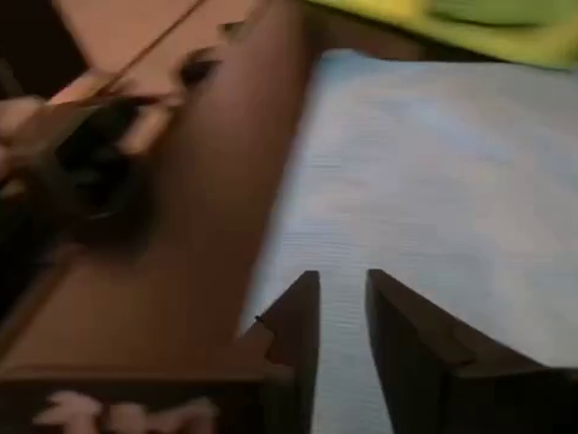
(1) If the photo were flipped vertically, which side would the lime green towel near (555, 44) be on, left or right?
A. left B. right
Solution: B
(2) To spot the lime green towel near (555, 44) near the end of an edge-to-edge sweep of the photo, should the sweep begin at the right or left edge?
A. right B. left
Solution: B
